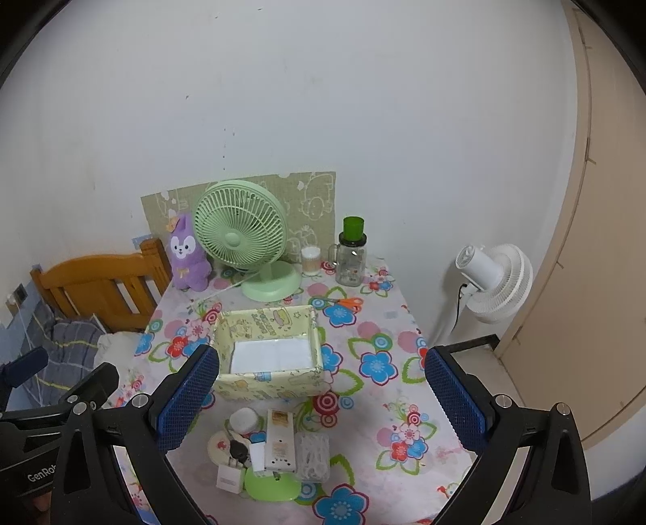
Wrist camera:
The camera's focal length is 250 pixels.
At what distance from the camera does point <253, 407> appear (centimetres)?
roughly 40.6 cm

Which lies at a shorter distance from the camera: point <303, 429> or point <112, 329>?
point <303, 429>

Estimate the distance from the camera to point <283, 129>. (Unit: centimetres)
roughly 54.6 cm

Which is the far one, point <433, 327> or point <298, 103>?
point <433, 327>

What's the 3D distance point <183, 337> to point <298, 103> (centimetres)?
roughly 64.6 cm

How far is point <183, 337> from me, looking through this camera (centimetres)?
roughly 53.5 cm

